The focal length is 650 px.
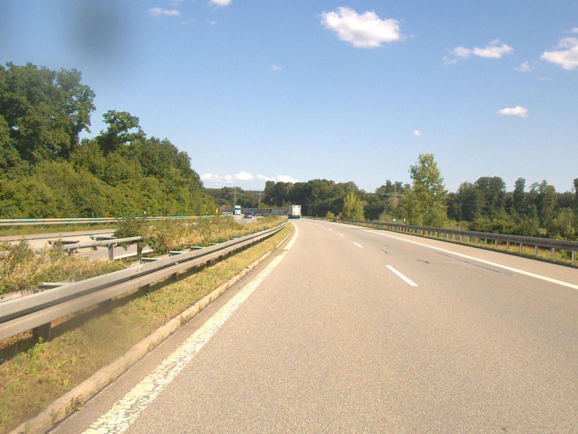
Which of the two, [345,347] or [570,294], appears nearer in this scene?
[345,347]

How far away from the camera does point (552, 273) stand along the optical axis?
1693cm

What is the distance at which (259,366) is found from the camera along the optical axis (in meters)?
6.61

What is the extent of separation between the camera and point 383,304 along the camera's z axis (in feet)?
36.3

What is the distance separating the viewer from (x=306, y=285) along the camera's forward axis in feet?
46.1

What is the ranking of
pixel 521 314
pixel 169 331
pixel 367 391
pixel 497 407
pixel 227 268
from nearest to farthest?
pixel 497 407 < pixel 367 391 < pixel 169 331 < pixel 521 314 < pixel 227 268

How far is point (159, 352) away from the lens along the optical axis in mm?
7290

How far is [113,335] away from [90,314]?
1.02 meters

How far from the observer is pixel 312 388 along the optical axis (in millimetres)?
5782

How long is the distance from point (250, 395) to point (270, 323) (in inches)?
137

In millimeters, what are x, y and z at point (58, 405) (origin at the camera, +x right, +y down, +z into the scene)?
(-1734, 1352, 5062)

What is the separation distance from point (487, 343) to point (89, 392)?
460cm

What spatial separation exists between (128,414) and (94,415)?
0.25m

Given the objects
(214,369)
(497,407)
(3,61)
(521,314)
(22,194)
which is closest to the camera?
(497,407)

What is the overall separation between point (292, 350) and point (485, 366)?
2111 mm

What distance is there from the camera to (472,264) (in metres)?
20.3

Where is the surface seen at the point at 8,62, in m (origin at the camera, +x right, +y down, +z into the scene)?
(-32.72, -17.28, 78.82)

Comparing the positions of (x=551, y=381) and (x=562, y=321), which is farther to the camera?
(x=562, y=321)

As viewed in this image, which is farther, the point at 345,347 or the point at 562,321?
the point at 562,321

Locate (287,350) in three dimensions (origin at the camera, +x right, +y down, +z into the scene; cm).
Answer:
(-1, 143, 740)

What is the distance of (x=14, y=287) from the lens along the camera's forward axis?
6.64 meters

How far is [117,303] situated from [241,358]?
2996mm

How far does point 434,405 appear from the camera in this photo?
5.19 m
